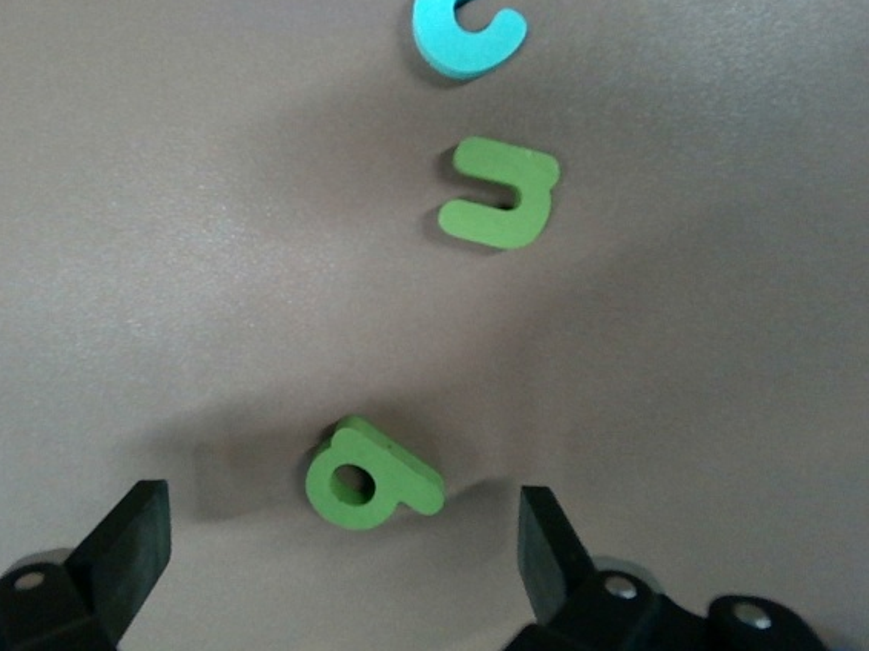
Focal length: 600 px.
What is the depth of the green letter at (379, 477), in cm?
15.3
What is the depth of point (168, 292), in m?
0.15
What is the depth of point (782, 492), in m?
0.15
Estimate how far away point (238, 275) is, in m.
0.15
